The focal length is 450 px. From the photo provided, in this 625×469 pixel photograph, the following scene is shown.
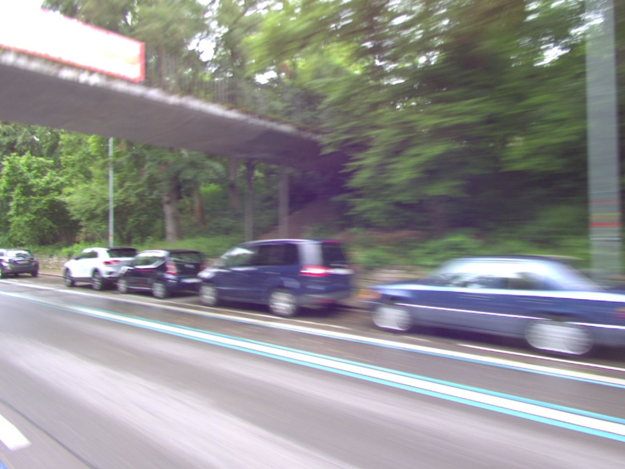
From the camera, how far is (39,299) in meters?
14.6

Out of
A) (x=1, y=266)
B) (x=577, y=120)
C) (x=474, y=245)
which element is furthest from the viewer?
(x=1, y=266)

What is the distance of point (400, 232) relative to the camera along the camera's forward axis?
1619 cm

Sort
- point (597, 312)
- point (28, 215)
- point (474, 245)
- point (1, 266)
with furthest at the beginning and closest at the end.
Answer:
point (28, 215) → point (1, 266) → point (474, 245) → point (597, 312)

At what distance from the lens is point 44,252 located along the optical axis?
1335 inches

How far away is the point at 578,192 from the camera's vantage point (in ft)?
45.3

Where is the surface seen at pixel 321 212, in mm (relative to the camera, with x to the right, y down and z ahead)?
(420, -987, 20965)

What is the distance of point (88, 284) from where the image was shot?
16955mm

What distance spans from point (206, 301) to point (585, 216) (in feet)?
31.7

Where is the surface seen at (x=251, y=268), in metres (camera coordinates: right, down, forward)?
(-1.44, 0.79, 10.90)

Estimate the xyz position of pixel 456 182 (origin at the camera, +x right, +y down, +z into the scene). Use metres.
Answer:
(3.71, -1.31, 11.35)

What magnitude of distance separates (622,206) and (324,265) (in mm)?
9042

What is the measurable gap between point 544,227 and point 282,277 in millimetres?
6751

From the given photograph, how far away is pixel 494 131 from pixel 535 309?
6.43m

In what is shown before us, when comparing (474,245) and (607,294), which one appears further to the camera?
(474,245)

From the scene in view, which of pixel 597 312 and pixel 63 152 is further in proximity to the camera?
pixel 63 152

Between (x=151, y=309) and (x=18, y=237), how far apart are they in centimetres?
3164

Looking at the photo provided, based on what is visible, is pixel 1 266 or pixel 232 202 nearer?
pixel 1 266

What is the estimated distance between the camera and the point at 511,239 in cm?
1146

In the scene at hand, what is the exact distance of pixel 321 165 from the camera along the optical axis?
64.2 ft

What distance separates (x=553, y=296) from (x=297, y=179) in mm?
17554

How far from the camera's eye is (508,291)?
6676 millimetres

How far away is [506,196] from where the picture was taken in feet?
47.9
